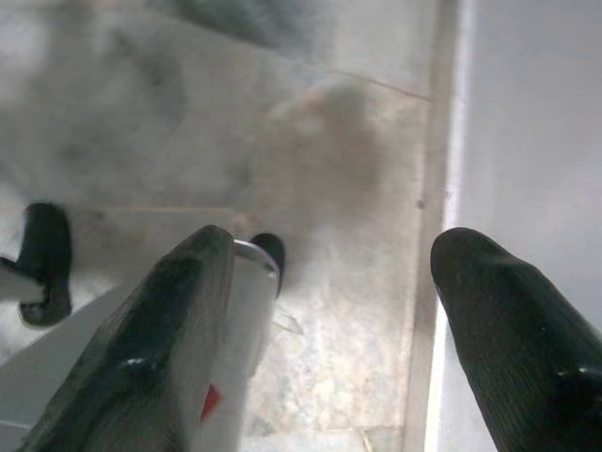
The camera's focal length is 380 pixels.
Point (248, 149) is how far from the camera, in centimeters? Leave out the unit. 62.2
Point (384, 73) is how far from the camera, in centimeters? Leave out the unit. 63.4
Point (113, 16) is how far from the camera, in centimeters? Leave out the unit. 62.0
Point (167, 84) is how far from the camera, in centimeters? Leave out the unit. 61.9
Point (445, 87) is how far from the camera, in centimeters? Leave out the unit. 57.3
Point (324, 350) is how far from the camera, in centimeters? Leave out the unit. 62.3
